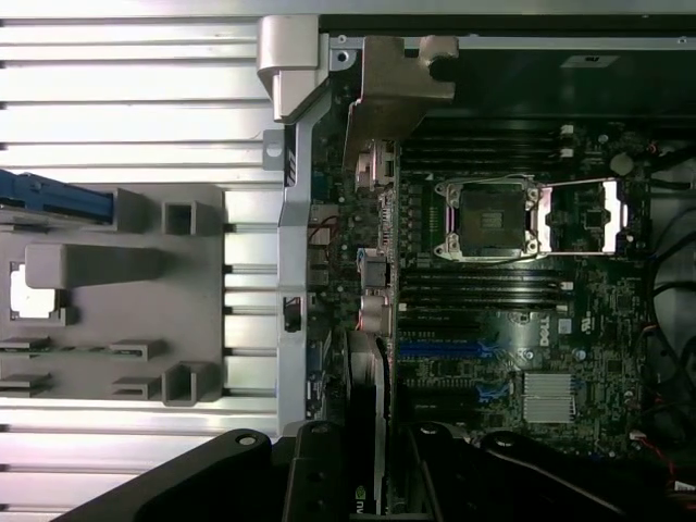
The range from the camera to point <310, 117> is 25.4 centimeters.
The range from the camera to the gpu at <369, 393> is 13.2 centimeters.
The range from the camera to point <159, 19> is 41.1 centimeters.
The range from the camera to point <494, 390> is 38.5 centimeters.
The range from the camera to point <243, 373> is 41.4 centimeters.
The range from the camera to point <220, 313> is 40.8 centimeters.
